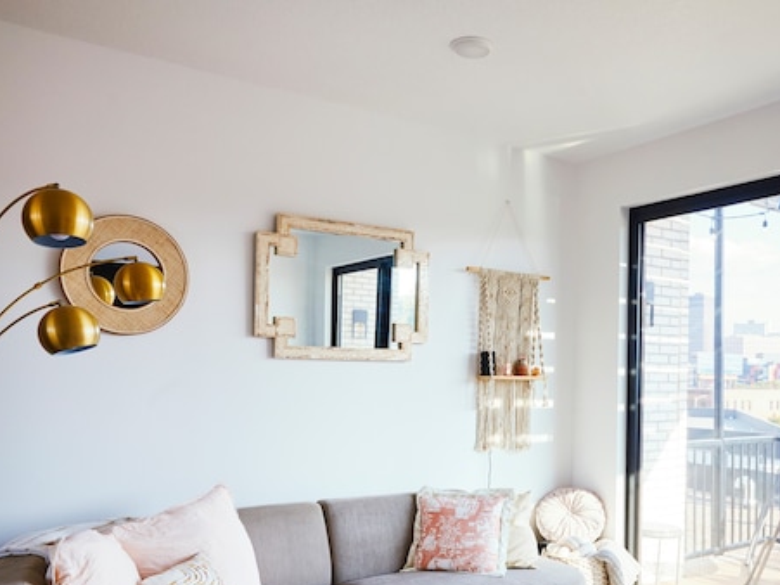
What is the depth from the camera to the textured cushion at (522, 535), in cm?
355.1
